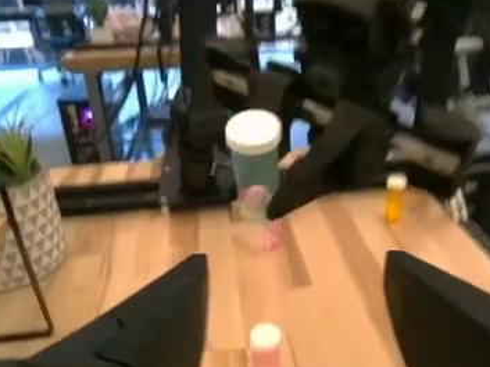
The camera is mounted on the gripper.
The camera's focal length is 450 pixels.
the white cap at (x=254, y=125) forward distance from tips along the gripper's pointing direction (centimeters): 12.3
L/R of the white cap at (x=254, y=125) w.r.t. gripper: left
